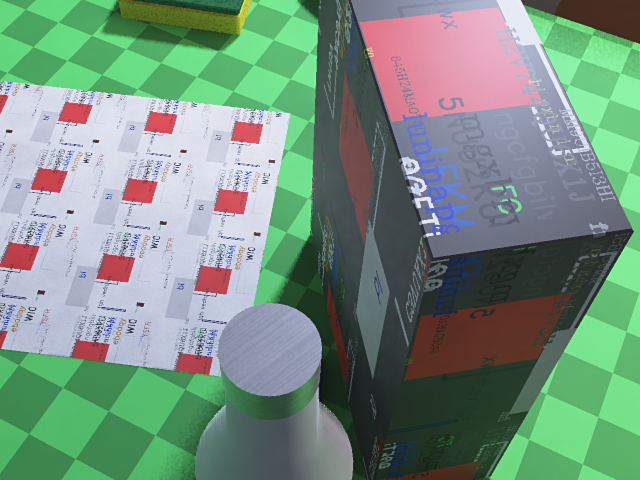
lens-to-spot at pixel <28, 458> distance: 460 mm
farthest of the spot at pixel <495, 295> and the spot at pixel <600, 128>: the spot at pixel <600, 128>
the spot at pixel <561, 70> farther than the spot at pixel <467, 53> by: 330 mm
the spot at pixel <176, 238> camera range: 544 mm
measured depth of the spot at pixel <479, 242>: 265 mm
Distance (the spot at pixel <479, 242>, the spot at pixel <467, 53>): 85 mm
